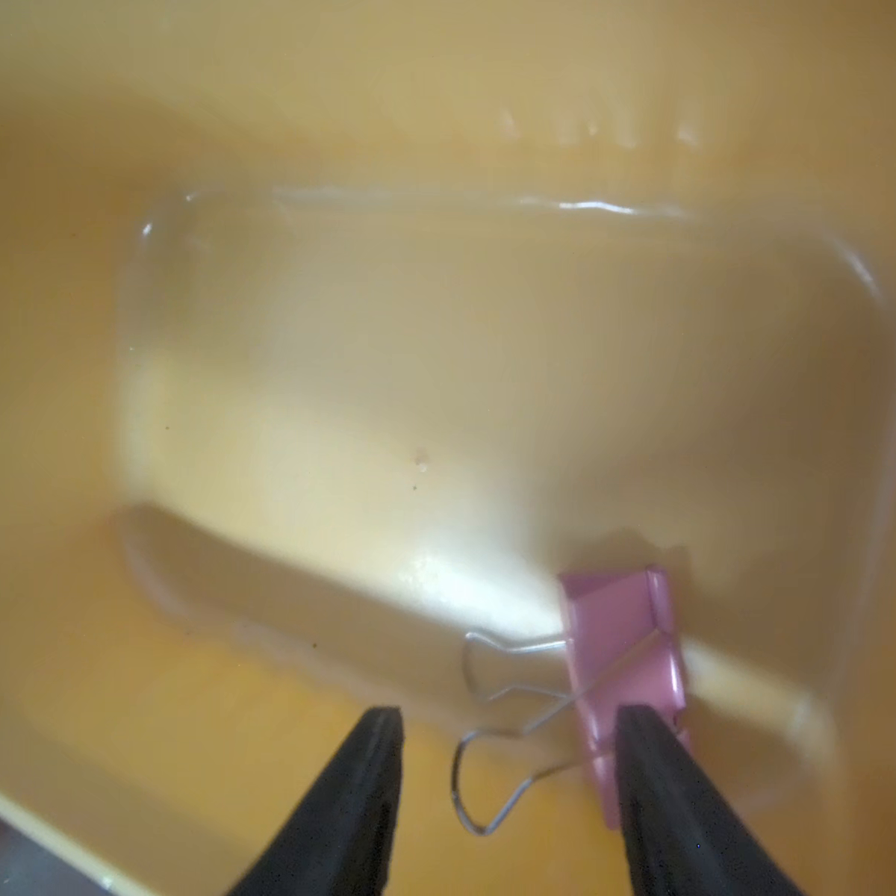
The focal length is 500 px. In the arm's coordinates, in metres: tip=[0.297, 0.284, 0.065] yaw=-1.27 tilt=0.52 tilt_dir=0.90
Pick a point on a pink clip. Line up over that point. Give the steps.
Pink clip: at (615, 608)
Where the gripper would land: (536, 643)
Offset right in the picture ≈ 0.022 m
Offset up in the picture ≈ 0.015 m
Picture right, in the arm's axes = (cos(yaw), sin(yaw)) = (cos(-1.27), sin(-1.27)) = (0.296, -0.955)
Picture up, in the arm's axes = (-sin(yaw), cos(yaw)) = (0.955, 0.296)
Move = offset right · picture right + offset up · picture up = 0.022 · (0.296, -0.955) + 0.015 · (0.955, 0.296) = (0.021, -0.017) m
Goal = tip + move = (0.297, 0.284) + (0.021, -0.017) = (0.318, 0.267) m
Length of the move = √(0.021² + (-0.017)²) = 0.027 m
Lined up to begin with (within 0.02 m)? 0.027 ≥ 0.02, so no
